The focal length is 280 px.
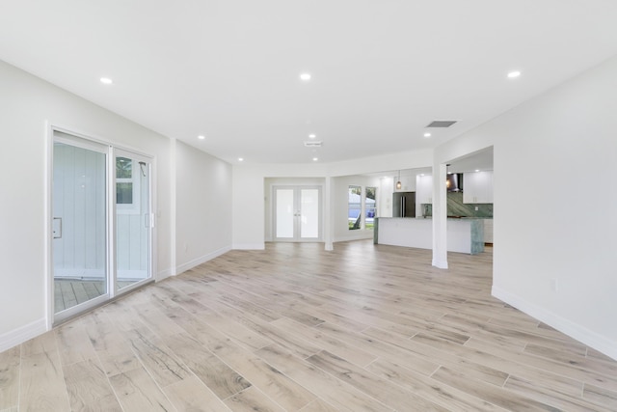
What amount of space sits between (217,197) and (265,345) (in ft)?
17.0

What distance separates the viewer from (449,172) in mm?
9227

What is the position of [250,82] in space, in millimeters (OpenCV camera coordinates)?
(-587, -1242, 2820)

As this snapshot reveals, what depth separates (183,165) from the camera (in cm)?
542

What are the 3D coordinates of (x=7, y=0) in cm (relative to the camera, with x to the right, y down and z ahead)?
(-185, -126, 172)

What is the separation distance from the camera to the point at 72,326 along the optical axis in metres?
2.93

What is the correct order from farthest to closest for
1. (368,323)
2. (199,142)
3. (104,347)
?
(199,142), (368,323), (104,347)

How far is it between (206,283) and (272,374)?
2.92m

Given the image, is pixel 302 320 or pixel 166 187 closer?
pixel 302 320

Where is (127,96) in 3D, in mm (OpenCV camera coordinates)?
(-2042, -1241, 3164)

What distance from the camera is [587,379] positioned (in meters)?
2.02

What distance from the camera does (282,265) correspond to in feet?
19.9

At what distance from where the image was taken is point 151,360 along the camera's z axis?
2281 mm

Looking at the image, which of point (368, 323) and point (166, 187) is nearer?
point (368, 323)

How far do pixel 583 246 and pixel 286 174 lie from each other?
6734 mm

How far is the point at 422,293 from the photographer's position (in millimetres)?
4070

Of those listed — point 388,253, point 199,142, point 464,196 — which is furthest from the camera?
point 464,196

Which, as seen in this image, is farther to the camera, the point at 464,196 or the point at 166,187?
the point at 464,196

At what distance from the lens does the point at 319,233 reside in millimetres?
10094

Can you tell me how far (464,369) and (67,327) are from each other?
149 inches

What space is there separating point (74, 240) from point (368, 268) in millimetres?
4807

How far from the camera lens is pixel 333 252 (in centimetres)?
793

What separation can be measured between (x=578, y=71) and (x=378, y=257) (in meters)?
5.26
